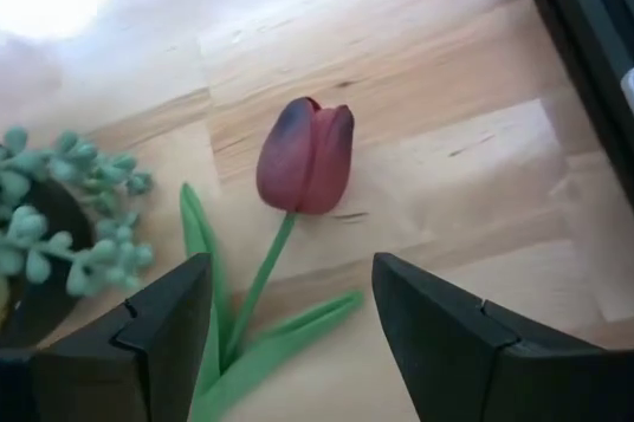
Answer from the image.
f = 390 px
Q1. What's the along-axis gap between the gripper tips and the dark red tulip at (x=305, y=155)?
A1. around 0.046 meters

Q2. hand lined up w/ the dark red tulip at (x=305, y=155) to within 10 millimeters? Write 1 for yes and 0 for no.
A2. 0

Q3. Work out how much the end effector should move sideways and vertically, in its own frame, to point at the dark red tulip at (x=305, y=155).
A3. right 0.004 meters and up 0.023 meters

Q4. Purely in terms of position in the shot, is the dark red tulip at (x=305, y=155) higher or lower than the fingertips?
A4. higher

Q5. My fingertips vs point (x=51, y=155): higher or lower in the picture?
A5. lower

